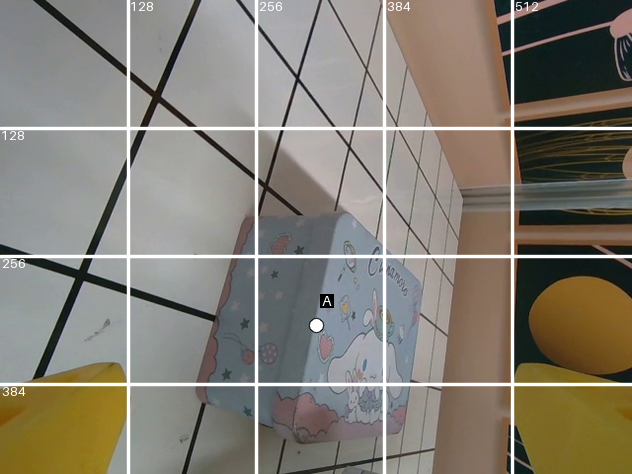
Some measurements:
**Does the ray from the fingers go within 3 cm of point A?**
no

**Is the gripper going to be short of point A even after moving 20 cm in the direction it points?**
no

